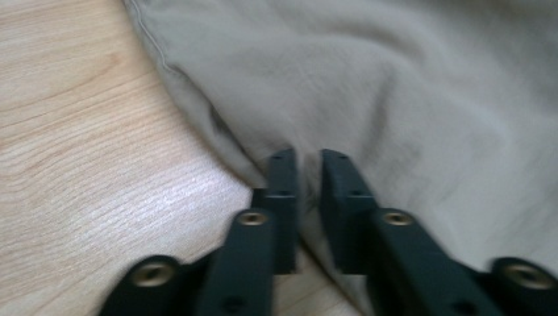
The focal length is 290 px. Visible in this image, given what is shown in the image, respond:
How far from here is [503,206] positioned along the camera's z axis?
0.321 ft

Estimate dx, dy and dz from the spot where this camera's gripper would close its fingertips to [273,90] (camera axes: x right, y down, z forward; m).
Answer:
(-0.012, -0.035, 0.003)

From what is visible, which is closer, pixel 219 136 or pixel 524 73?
pixel 219 136

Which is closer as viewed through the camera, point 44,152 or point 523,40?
point 44,152

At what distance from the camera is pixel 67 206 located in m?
0.109

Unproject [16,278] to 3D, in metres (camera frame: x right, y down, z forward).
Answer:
(-0.090, 0.041, 0.098)

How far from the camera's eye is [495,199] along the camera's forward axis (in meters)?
0.099

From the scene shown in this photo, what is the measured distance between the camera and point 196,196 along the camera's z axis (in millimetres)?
114

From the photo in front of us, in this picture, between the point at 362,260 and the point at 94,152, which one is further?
the point at 94,152

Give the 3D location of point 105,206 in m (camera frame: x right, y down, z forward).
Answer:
(-0.067, 0.019, 0.110)

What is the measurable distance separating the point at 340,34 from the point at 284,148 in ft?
0.243

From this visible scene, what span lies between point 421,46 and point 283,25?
0.227ft

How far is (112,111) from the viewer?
0.420 ft

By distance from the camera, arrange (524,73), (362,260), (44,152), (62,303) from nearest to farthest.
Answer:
1. (362,260)
2. (62,303)
3. (44,152)
4. (524,73)

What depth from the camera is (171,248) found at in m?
0.105

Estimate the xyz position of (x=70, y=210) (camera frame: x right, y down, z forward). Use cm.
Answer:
(-8.0, 2.0, 10.9)

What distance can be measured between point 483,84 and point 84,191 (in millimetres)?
181

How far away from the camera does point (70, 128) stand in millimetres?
123

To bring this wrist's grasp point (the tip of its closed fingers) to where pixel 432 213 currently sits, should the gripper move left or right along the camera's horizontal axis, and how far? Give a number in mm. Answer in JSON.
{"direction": "right", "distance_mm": 41}

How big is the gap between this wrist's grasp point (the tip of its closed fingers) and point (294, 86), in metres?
0.038

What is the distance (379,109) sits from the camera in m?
0.116

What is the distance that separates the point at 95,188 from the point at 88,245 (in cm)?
2.2

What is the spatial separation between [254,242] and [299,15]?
12.4 cm

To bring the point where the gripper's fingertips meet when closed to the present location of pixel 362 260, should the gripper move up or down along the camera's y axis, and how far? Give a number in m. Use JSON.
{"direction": "down", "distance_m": 0.020}

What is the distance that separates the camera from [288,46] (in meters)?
0.131

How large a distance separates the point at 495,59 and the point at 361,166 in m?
0.106

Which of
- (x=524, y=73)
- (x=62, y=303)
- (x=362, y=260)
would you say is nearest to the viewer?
(x=362, y=260)
